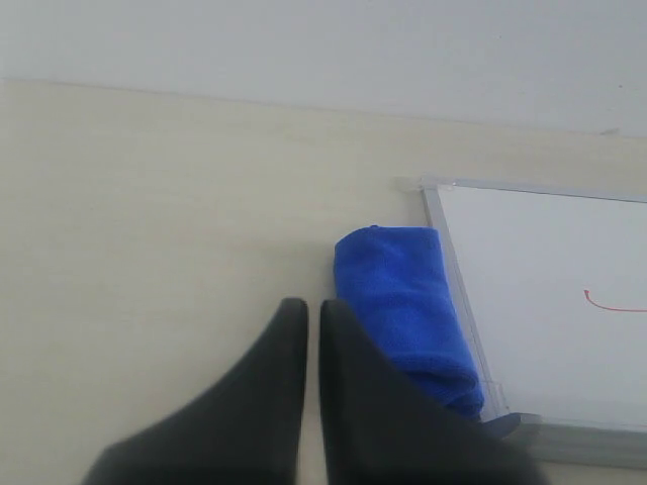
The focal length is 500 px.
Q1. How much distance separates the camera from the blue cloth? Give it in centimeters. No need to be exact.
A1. Roughly 33 cm

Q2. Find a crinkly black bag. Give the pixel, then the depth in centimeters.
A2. Can't see any crinkly black bag

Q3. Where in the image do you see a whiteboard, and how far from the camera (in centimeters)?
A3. x=546, y=293, 41 cm

